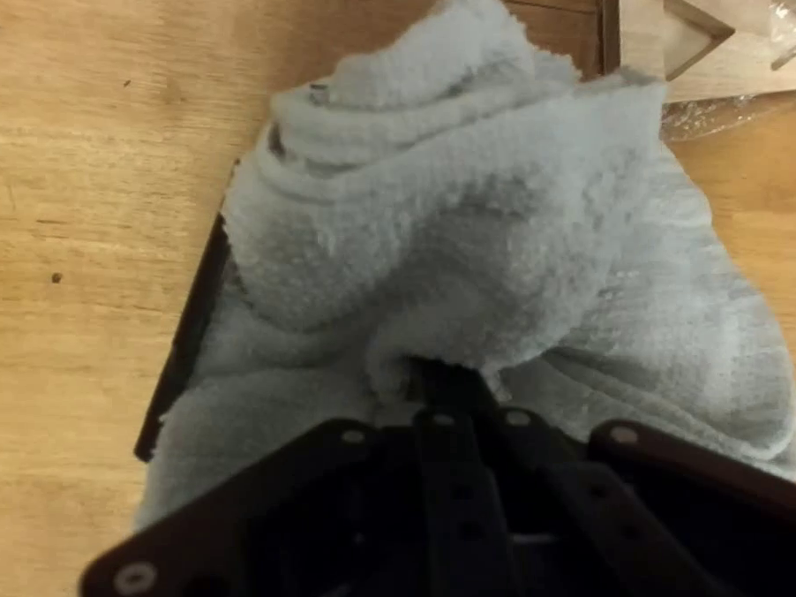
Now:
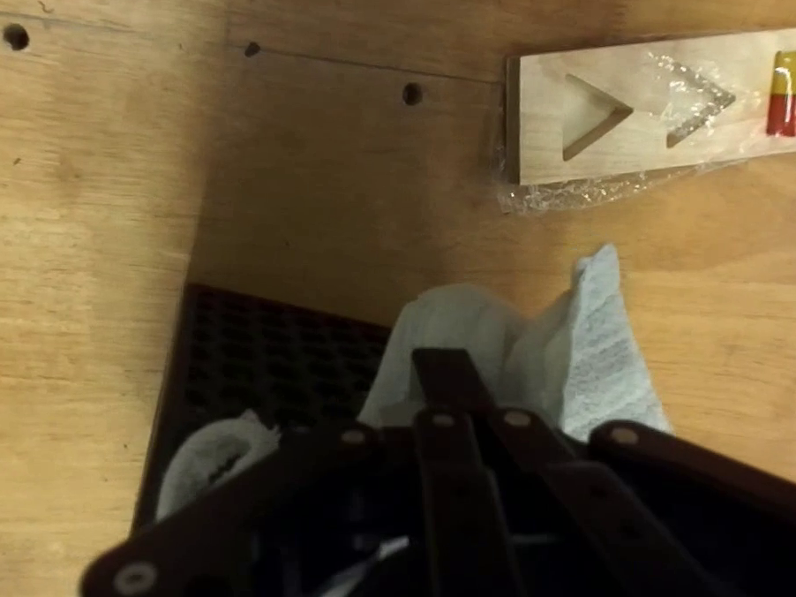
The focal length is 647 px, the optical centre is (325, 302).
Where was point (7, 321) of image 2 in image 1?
[105, 246]
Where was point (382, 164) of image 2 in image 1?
hidden
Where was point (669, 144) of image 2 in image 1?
[773, 67]
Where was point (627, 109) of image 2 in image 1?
[728, 31]
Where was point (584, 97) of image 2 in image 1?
[683, 22]
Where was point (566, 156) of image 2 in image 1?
[668, 78]
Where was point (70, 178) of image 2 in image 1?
[175, 101]
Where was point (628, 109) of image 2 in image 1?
[729, 30]
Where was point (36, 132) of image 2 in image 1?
[147, 56]
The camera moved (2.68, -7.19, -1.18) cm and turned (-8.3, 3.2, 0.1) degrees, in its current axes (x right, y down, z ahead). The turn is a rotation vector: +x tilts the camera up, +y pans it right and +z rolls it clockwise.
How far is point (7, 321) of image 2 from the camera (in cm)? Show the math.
Same point in image 1: (105, 246)
Lens distortion: small
Without the rotation = (105, 246) rotated by (8.3, -3.2, -0.1) degrees = (58, 148)
Shift in y = 148 - 321 = -173 px
Pixels from centre = 148 - 302 = -154 px
Depth = (focal length × move down - pixels from centre × move ahead) / shift = (647 × (-7.19) - (-154) × (-1.18)) / (-173) = (-4651.93 - 181.72) / (-173) = -4833.65 / (-173) = 27.9 cm
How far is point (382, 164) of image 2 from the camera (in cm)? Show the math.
Same point in image 1: hidden, so can't triangulate
Depth ≈ 28.4 cm
